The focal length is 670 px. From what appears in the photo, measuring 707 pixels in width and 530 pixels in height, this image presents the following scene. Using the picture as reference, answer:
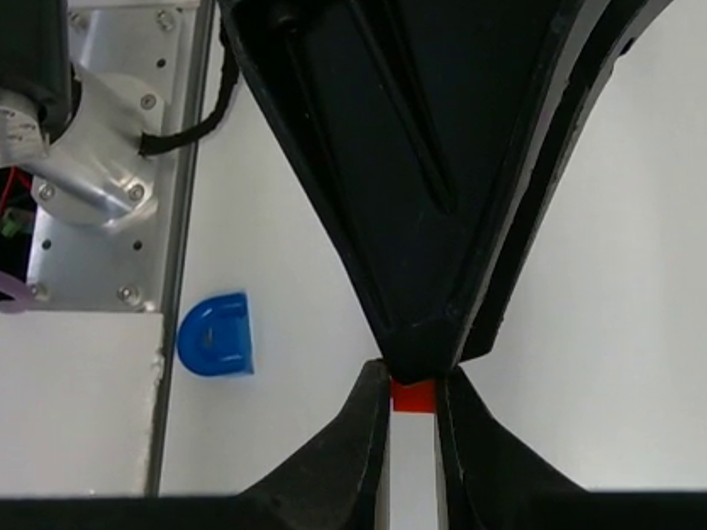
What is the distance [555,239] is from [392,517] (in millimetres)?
178

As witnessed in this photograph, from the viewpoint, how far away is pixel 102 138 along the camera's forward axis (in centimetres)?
38.7

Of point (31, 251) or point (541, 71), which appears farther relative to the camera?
point (31, 251)

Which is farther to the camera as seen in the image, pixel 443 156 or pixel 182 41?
pixel 182 41

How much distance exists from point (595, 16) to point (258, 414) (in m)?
0.318

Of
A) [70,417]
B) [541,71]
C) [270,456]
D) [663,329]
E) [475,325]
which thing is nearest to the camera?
[541,71]

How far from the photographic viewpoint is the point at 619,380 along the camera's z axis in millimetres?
346

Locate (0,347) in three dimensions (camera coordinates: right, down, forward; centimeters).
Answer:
(-21.3, 5.1, 42.7)

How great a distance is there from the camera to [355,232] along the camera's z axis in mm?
128

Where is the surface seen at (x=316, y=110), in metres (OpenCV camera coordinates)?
(-0.007, -0.029, 0.127)

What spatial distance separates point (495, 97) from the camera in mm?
114

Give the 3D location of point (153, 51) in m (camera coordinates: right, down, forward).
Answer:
(-0.126, -0.136, 0.444)

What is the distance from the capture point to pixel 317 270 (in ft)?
1.306

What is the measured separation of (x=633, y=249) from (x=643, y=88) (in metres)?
0.098

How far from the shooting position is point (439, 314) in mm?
123

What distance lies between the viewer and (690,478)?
0.327 meters

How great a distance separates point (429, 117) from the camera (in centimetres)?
11.9

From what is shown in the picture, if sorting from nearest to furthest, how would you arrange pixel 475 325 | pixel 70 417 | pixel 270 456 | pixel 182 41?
pixel 475 325, pixel 270 456, pixel 70 417, pixel 182 41

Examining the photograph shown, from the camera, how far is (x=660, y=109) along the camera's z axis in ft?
1.223

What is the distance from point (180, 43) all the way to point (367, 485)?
416 millimetres

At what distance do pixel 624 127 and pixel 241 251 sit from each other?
238 millimetres

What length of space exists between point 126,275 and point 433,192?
1.086 ft

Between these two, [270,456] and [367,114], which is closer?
[367,114]
